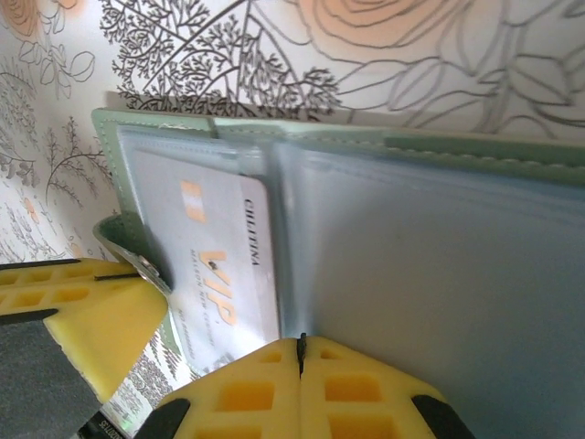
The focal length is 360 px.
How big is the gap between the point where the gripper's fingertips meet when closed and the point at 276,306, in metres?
0.014

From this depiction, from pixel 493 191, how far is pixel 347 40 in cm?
3.6

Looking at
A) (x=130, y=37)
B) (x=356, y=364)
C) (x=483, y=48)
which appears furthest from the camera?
(x=130, y=37)

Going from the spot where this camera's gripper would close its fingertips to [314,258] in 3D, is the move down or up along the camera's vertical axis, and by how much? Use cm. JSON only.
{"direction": "up", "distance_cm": 2.7}

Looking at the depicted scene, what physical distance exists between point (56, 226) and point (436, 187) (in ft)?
0.720

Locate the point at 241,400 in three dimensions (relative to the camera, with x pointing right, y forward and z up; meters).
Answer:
(-0.011, 0.073, -0.037)

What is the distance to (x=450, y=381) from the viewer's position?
74 millimetres

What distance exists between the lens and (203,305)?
117 millimetres

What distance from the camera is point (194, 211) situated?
0.325 feet

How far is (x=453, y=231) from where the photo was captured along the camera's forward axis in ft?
0.200

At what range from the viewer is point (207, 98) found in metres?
0.091

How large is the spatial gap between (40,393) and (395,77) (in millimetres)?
130

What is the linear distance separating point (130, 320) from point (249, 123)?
85 millimetres

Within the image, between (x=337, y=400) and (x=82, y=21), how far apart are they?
0.131 meters

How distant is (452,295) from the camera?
6.6 centimetres

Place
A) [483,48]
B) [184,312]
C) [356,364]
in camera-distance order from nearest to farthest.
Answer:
[483,48]
[356,364]
[184,312]

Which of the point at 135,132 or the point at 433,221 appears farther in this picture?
the point at 135,132

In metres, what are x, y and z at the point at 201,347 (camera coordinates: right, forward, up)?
(-0.035, 0.134, -0.048)

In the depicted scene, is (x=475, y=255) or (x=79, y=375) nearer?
(x=475, y=255)

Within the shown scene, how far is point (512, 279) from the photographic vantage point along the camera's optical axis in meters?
0.058

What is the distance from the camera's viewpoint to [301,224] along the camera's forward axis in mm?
82

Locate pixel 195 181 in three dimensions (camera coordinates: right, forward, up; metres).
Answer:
(-0.026, 0.094, 0.010)

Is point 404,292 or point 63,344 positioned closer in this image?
point 404,292

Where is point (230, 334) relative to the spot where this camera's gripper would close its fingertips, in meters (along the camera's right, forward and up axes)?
(-0.022, 0.020, -0.001)

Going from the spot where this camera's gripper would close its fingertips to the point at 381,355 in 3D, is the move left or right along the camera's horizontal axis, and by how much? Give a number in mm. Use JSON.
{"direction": "right", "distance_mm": 19}

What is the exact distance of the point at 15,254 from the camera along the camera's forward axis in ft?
1.003

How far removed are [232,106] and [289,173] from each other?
0.92 inches
